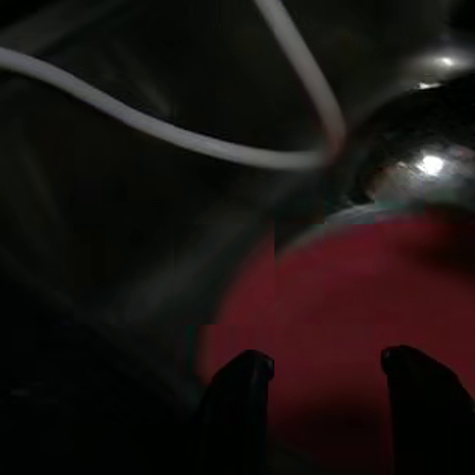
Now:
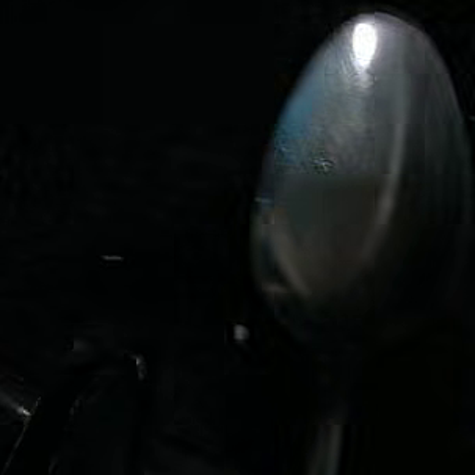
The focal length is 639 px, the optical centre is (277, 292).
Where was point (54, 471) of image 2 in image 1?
on the gripper
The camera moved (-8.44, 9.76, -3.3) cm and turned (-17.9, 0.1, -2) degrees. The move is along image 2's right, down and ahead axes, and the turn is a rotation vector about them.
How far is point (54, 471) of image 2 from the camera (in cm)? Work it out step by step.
Same point in image 1: it moves with the camera, so can't triangulate
Depth: about 7.2 cm
